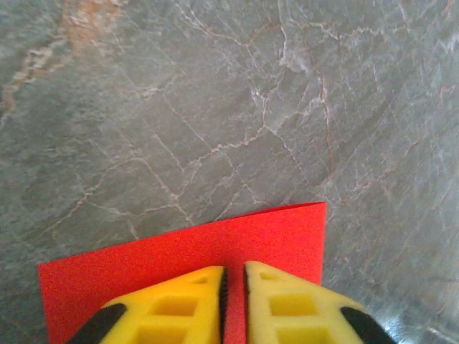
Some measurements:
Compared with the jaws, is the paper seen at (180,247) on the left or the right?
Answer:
left
